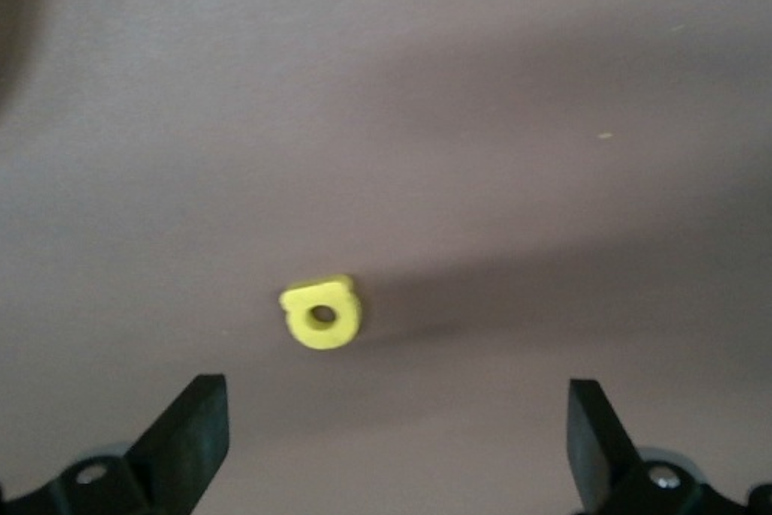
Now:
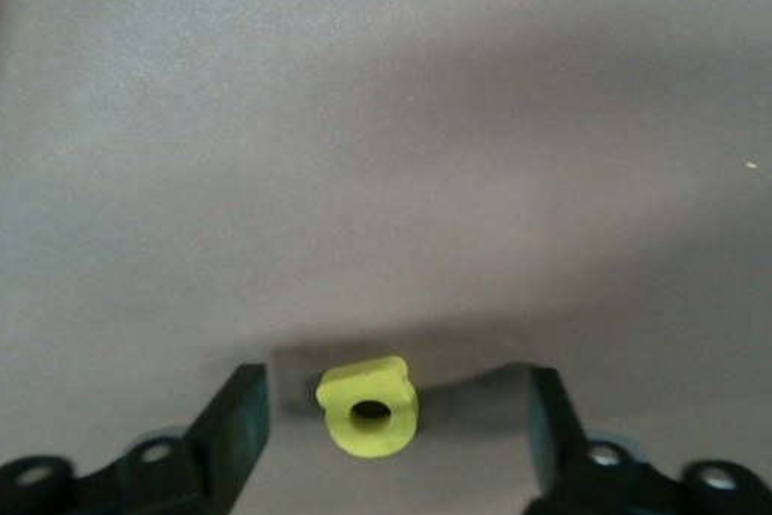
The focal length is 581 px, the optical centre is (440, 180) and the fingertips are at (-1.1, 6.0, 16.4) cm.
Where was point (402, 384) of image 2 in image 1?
[350, 295]
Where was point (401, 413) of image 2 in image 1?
[348, 316]
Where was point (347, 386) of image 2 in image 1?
[305, 295]
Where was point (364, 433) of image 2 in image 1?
[316, 330]
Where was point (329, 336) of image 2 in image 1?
[298, 260]
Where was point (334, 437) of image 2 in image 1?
[292, 332]
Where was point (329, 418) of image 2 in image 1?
[289, 318]
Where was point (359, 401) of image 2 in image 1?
[314, 306]
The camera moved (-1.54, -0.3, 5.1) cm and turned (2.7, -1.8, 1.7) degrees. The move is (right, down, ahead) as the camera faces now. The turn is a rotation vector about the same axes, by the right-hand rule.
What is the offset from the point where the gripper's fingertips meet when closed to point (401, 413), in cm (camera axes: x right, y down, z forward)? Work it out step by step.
Match in image 1: (348, 316)
Lens distortion: small
Corrected for the turn = (348, 316) rotated by (-2.7, 1.8, -1.7) degrees = (370, 347)
Disparity in y = 347 - 413 = -66 px
Pixels from centre = 347 - 180 = 167 px
Depth = (focal length · move down - pixels from centre · move ahead) / disparity = (581 · (-0.3) - 167 · 5.1) / (-66) = (-174.3 - 851.7) / (-66) = -1026 / (-66) = 15.5 cm
Right of the camera = (x - centre x) · depth / focal length = (401 - 440) · 15.5 / 581 = -1.0 cm
Down from the camera = (y - centre y) · depth / focal length = (413 - 180) · 15.5 / 581 = 6.2 cm
From the fingertips = (right, down, depth) - fingertips = (-1.0, 6.2, 15.5) - (-1.1, 6.0, 16.4) = (0.1, 0.2, -0.9) cm
Between the fingers? yes
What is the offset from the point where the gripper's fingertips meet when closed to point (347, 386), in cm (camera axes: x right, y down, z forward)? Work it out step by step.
Match in image 1: (305, 295)
Lens distortion: small
Corrected for the turn = (305, 295) rotated by (-2.7, 1.8, -1.7) degrees = (327, 327)
Disparity in y = 327 - 386 = -59 px
Pixels from centre = 327 - 180 = 147 px
Depth = (focal length · move down - pixels from centre · move ahead) / disparity = (581 · (-0.3) - 147 · 5.1) / (-59) = (-174.3 - 749.7) / (-59) = -924 / (-59) = 15.7 cm
Right of the camera = (x - centre x) · depth / focal length = (347 - 440) · 15.7 / 581 = -2.5 cm
Down from the camera = (y - centre y) · depth / focal length = (386 - 180) · 15.7 / 581 = 5.6 cm
From the fingertips = (right, down, depth) - fingertips = (-2.5, 5.6, 15.7) - (-1.1, 6.0, 16.4) = (-1.4, -0.4, -0.7) cm
Between the fingers? yes
